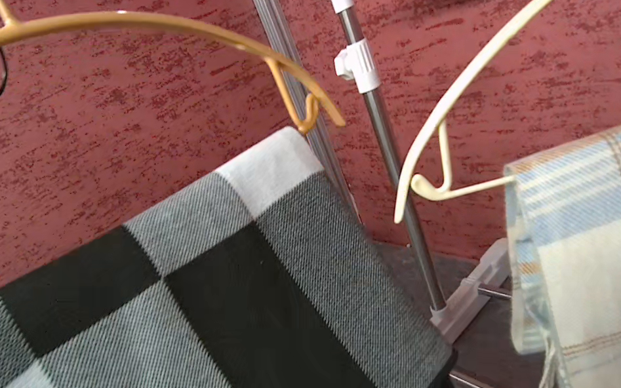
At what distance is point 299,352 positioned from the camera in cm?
24.7

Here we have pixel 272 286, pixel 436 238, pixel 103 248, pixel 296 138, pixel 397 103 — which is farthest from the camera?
pixel 436 238

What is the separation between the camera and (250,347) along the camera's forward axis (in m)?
0.240

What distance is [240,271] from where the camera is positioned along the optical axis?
24.9 centimetres

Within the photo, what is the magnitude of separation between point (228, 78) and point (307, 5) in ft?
0.619

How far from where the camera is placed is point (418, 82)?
72.7 cm

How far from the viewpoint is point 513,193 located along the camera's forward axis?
1.061 ft

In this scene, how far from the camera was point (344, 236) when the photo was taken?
274 millimetres

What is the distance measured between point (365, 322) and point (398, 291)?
2.8 cm

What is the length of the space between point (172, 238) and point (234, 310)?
5.0 cm

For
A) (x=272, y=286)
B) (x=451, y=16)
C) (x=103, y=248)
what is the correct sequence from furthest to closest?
(x=451, y=16) > (x=272, y=286) > (x=103, y=248)

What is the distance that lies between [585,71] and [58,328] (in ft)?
1.937

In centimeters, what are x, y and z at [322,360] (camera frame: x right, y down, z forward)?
(0.7, 9.2, 24.9)

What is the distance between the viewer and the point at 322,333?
25.4cm

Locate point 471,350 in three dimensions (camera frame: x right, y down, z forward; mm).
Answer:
(234, 212, 611)

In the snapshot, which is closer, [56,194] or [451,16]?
[451,16]

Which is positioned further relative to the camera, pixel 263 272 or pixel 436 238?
pixel 436 238

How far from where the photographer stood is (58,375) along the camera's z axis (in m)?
0.205

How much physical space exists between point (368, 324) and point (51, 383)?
0.555ft

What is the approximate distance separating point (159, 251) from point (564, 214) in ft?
0.841

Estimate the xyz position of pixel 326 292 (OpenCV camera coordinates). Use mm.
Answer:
(10, 56, 262)

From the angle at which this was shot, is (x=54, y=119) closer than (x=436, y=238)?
Yes

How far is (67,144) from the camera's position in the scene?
2.332ft
